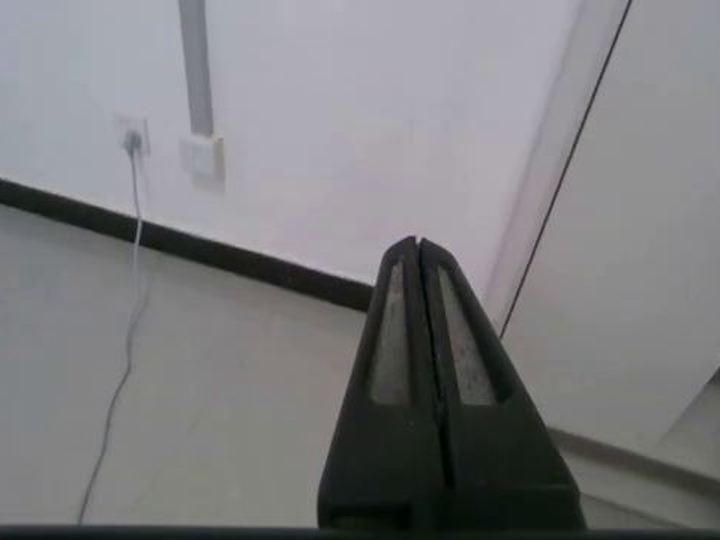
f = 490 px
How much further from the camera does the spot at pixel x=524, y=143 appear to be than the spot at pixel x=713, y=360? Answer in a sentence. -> The depth gap between the spot at pixel x=713, y=360 and the farther spot at pixel x=524, y=143 is 183mm.
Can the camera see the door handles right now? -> no
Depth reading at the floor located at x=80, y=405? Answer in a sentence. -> From the lens, the floor located at x=80, y=405 is about 862mm away.
